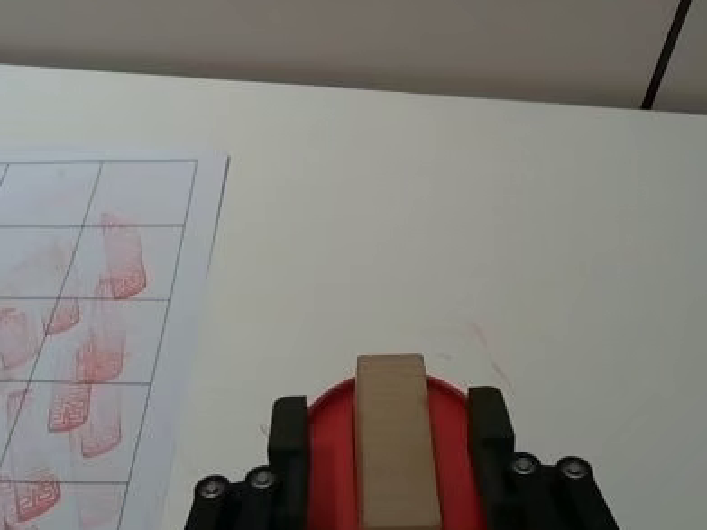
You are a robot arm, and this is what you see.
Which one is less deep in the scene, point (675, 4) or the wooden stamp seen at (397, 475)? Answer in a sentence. Between the wooden stamp seen at (397, 475) and point (675, 4), the nearer to the camera turns out to be the wooden stamp seen at (397, 475).
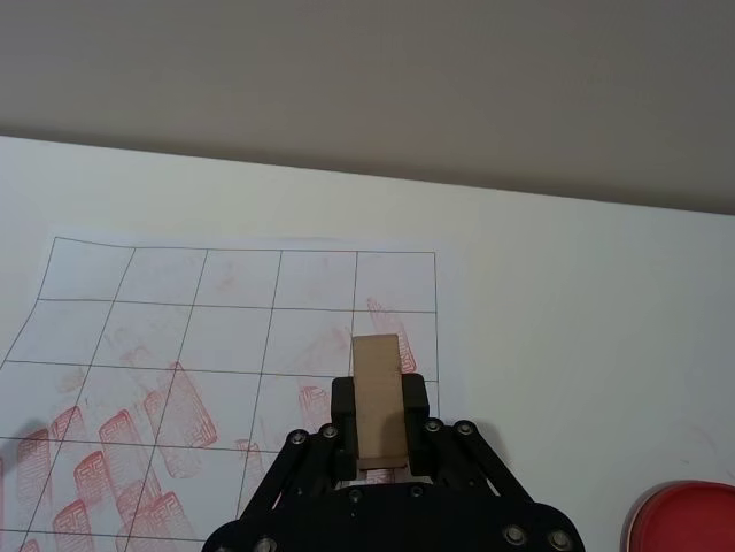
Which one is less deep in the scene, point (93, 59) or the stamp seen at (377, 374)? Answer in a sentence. Between the stamp seen at (377, 374) and point (93, 59), the nearer to the camera turns out to be the stamp seen at (377, 374).
